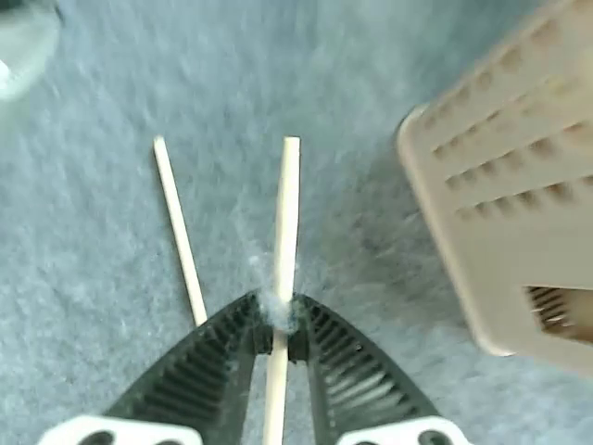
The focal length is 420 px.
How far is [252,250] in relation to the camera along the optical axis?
21.7cm

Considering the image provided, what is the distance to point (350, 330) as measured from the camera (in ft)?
0.35

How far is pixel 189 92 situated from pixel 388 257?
0.14 metres

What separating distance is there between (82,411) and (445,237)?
0.20 meters

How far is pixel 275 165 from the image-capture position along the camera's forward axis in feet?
0.73

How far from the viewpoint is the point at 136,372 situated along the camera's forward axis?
0.20 metres

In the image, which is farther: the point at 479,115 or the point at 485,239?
the point at 485,239

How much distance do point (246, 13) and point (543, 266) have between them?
192 millimetres

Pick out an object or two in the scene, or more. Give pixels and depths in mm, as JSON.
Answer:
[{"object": "basket", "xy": [500, 185], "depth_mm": 169}, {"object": "wooden chopstick", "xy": [284, 223], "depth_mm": 119}]

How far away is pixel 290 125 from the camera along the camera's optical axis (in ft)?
0.74

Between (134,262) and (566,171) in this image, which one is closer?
(566,171)

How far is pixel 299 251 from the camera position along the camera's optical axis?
0.726 feet

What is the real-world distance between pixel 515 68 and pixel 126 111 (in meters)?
0.18

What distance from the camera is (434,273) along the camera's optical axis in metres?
0.23

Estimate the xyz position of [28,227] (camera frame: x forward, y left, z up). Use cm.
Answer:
(20.0, 13.3, -0.2)

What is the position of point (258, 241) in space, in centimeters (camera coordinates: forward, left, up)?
(21.8, 2.5, -1.0)

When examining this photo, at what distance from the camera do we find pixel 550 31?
4.78 inches

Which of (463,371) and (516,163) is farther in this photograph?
(463,371)
